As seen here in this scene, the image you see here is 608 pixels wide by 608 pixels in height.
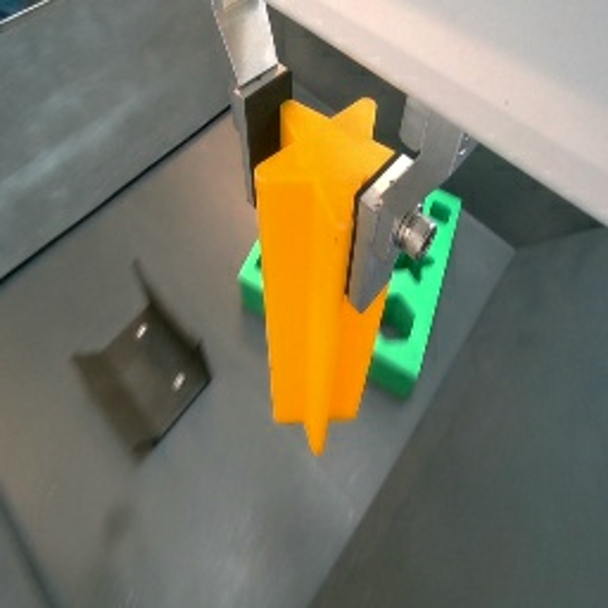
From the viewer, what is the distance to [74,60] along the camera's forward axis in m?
0.54

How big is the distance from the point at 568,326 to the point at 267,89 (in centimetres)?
40.5

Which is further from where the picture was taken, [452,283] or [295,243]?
[452,283]

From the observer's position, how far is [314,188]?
0.12 m

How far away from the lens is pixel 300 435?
0.43 metres

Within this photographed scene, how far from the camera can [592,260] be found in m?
0.44

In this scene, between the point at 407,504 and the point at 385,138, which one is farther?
the point at 385,138

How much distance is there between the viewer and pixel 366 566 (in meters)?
0.34

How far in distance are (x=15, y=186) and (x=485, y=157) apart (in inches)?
26.20

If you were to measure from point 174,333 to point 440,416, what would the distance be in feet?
1.04

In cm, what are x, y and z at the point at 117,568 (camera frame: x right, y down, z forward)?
(-18.0, 19.9, 36.7)

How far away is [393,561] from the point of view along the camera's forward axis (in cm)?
33.2

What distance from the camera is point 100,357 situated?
44.7cm

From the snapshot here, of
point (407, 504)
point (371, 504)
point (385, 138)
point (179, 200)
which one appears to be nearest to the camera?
point (407, 504)

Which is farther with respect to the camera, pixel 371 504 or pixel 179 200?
pixel 179 200

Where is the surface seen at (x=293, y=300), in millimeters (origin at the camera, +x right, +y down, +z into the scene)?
(-2, -1, 155)

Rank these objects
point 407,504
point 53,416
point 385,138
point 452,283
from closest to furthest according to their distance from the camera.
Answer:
point 407,504
point 53,416
point 452,283
point 385,138

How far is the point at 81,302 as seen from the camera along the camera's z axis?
494 mm

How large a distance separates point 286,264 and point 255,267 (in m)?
0.33

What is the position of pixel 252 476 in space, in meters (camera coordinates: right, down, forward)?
(-0.049, 0.143, 0.408)

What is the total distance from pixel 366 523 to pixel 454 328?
0.756 ft

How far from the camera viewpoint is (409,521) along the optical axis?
1.148ft
